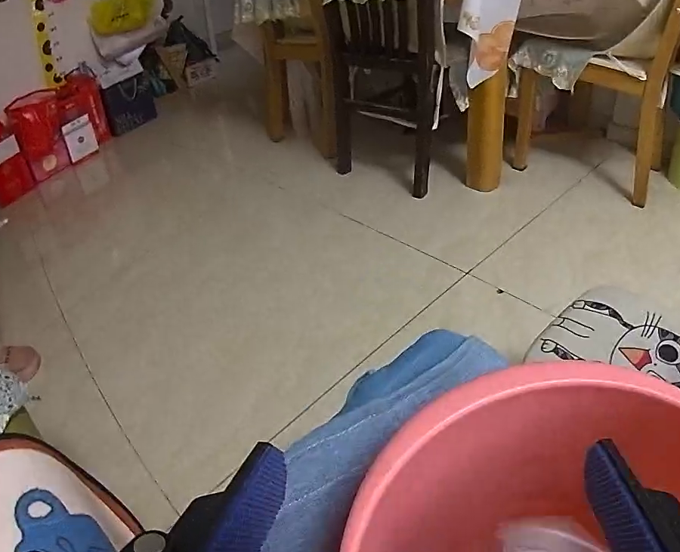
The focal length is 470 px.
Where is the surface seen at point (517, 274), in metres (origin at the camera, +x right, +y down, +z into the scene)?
(0.414, -0.008, 1.034)

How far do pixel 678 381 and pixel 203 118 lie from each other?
95.40 inches

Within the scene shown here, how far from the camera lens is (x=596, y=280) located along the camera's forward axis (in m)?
0.984

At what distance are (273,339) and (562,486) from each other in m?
0.797

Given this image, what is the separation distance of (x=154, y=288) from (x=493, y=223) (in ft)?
3.076

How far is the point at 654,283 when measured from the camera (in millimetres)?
948

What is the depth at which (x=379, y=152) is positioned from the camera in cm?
163.8

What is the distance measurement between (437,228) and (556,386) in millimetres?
1048

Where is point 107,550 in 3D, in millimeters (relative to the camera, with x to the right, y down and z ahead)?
(-239, 245, 348)

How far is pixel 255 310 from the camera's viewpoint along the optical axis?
1.066 meters

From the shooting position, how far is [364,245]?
120.6 cm

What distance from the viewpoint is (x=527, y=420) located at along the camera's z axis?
0.690 feet

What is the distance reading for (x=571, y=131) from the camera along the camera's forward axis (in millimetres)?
1651

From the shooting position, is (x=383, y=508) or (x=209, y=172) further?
(x=209, y=172)

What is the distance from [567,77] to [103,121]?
7.801ft

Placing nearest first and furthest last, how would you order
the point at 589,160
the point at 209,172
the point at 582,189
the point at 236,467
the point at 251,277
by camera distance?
the point at 236,467 < the point at 251,277 < the point at 582,189 < the point at 589,160 < the point at 209,172

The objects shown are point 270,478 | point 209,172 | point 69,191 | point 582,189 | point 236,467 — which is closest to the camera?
point 270,478

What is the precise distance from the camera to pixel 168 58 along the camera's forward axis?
2710 millimetres

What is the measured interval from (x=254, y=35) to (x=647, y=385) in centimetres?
186.7

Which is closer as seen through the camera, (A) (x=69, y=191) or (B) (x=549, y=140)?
(B) (x=549, y=140)

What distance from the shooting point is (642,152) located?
43.83 inches

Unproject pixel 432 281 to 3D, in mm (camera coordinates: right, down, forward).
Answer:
(213, 11, 1058)

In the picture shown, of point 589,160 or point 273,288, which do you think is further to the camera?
point 589,160
